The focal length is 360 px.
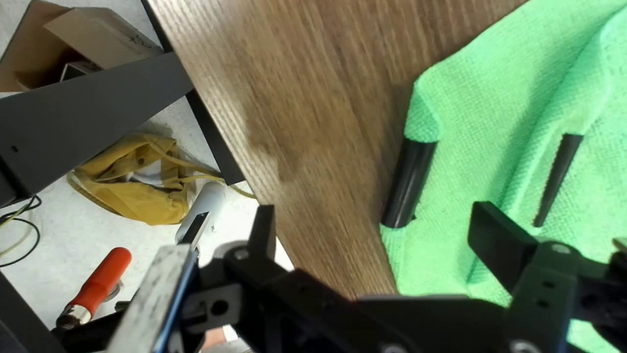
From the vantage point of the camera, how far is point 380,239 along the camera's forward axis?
0.21 m

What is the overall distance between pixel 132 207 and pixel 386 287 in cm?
89.7

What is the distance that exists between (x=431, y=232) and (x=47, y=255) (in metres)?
1.23

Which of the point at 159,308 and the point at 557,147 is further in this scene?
the point at 557,147

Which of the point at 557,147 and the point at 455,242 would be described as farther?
the point at 455,242

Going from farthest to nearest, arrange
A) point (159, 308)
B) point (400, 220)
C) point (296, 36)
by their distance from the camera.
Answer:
point (400, 220), point (296, 36), point (159, 308)

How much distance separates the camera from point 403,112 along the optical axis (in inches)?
6.97

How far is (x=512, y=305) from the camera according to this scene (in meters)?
0.08

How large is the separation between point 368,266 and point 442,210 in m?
0.05

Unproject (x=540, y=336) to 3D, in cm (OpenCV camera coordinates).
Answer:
(4.6, 3.2, 7.3)

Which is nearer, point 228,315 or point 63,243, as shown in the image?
point 228,315

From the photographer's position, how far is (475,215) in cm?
15.7

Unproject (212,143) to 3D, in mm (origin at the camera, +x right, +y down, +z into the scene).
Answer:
(-261, -88, 921)

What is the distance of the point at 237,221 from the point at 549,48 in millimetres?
954

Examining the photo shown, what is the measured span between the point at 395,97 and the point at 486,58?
4.3 centimetres

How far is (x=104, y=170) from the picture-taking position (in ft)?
2.90

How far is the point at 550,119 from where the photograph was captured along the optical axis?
169 mm

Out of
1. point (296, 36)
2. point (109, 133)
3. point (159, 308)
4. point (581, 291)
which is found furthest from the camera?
point (109, 133)

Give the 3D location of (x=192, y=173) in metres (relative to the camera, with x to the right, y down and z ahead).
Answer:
(-0.321, -0.010, 0.946)

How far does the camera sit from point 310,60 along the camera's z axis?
0.17 meters

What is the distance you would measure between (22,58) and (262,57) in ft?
2.49

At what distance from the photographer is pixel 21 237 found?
40.73 inches

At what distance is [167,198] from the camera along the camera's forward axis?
91.6 cm
